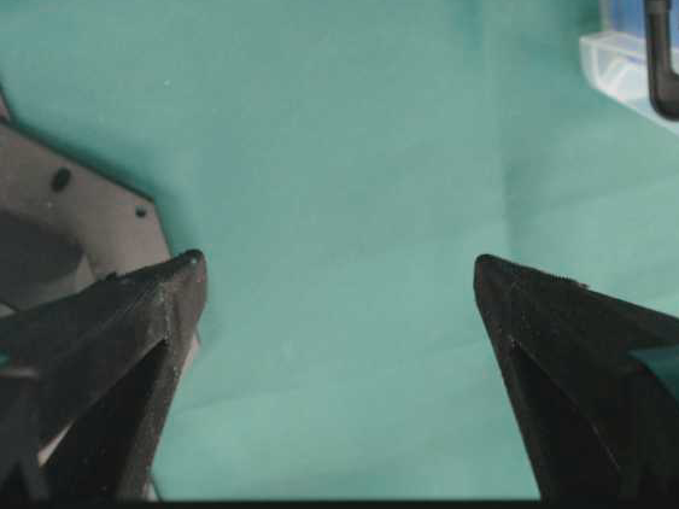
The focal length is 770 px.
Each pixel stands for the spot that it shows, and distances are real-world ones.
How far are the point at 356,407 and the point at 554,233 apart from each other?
0.157 metres

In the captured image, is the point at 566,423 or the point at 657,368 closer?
the point at 657,368

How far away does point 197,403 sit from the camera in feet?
1.483

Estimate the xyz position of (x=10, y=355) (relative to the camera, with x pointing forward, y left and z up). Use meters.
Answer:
(0.101, 0.044, -0.013)

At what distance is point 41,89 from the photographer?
362 mm

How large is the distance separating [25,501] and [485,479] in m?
0.454

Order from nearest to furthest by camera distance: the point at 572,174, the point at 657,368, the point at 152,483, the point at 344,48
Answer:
the point at 657,368, the point at 344,48, the point at 572,174, the point at 152,483

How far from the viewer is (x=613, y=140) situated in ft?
1.389

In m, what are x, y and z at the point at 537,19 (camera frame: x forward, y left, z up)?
(0.388, -0.101, 0.119)

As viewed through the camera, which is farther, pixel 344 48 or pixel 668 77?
pixel 344 48

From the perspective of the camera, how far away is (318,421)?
1.541 feet

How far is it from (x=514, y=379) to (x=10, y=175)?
30.0 centimetres

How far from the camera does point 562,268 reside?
451 millimetres

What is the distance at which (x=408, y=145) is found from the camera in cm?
40.4

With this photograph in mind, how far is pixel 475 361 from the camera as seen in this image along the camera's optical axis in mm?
468

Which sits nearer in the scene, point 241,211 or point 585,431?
point 585,431

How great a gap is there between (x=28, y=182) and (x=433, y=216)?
21.0 cm

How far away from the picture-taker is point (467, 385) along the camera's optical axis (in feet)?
1.557

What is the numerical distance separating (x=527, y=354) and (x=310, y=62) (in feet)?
0.886

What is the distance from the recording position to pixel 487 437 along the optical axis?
49.4 centimetres

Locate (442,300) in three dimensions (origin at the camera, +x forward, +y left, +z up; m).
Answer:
(0.447, -0.059, -0.027)

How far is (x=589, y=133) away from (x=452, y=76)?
86mm

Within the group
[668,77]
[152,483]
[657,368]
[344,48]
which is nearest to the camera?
[657,368]
